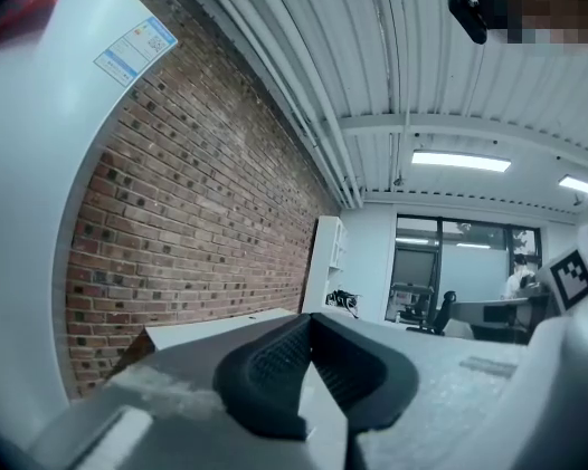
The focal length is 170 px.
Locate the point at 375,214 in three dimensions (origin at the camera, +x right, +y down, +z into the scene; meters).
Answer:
(1.551, -0.379, 3.000)

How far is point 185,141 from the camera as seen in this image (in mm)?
705

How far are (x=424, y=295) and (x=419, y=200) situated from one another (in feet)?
5.83

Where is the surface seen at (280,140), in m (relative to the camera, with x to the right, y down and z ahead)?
(-0.133, -0.852, 1.381)

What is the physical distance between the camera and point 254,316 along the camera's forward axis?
1239mm

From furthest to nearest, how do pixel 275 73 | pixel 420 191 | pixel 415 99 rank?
1. pixel 420 191
2. pixel 415 99
3. pixel 275 73

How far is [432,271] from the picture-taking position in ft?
8.43

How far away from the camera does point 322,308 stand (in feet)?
6.20

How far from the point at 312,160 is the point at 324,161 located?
161mm

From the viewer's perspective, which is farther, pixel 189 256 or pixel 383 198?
pixel 383 198

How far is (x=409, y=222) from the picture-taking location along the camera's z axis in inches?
115.14

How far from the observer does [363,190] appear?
3.05m

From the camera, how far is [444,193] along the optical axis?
2364mm

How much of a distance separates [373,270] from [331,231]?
1.35 m

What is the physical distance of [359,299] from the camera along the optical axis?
2130 mm

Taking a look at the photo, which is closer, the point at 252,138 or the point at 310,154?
the point at 252,138

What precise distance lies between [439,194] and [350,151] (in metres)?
1.96

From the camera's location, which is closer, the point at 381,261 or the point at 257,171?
the point at 257,171

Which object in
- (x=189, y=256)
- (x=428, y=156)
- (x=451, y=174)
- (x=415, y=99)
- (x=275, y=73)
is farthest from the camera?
(x=451, y=174)

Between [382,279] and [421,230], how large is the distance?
129.6 centimetres

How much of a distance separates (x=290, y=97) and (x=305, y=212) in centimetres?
120.6

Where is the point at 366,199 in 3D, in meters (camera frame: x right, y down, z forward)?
(1.409, -0.696, 3.074)

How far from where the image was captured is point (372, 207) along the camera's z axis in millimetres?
3057
